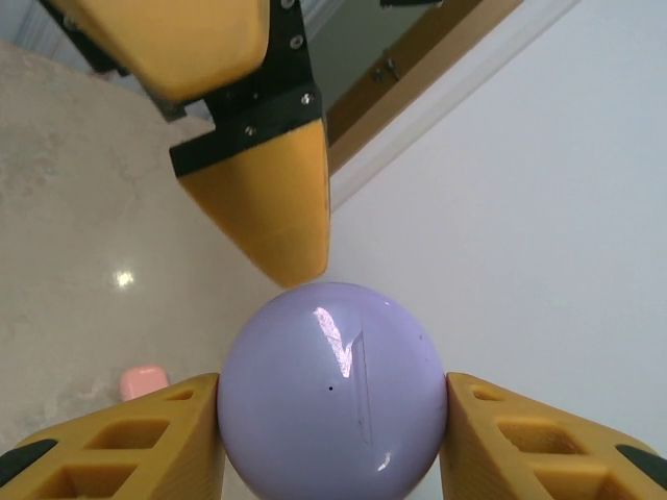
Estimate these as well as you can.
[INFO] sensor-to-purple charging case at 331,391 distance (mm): 80
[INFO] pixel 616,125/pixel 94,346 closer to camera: pixel 94,346
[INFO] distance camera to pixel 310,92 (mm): 134
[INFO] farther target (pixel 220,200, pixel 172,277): pixel 172,277
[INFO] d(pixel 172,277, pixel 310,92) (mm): 441
